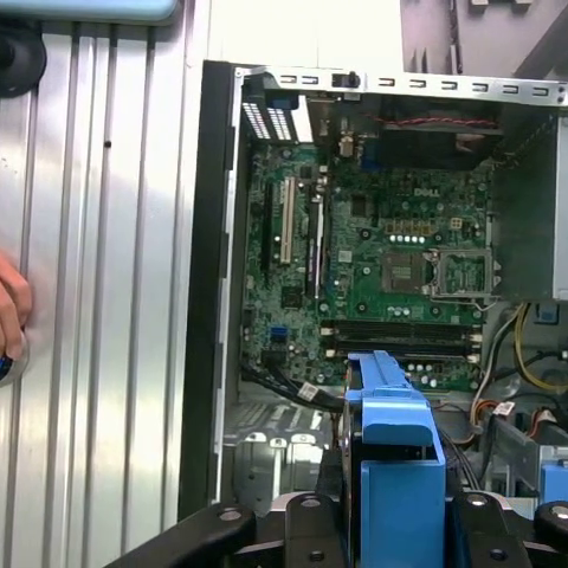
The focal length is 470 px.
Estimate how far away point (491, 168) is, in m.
0.485
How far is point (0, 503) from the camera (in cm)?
47.9
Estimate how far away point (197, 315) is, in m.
0.317
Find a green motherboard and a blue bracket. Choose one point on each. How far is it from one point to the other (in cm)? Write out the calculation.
Green motherboard: at (369, 259), depth: about 48.0 cm
Blue bracket: at (400, 490), depth: about 11.5 cm
Offset in the image plane: about 8.1 cm
Depth offset = 48.0 - 11.5 = 36.5 cm
Distance = sqrt(offset in the image plane^2 + depth offset^2) = sqrt(8.1^2 + 36.5^2) = 37.4 cm
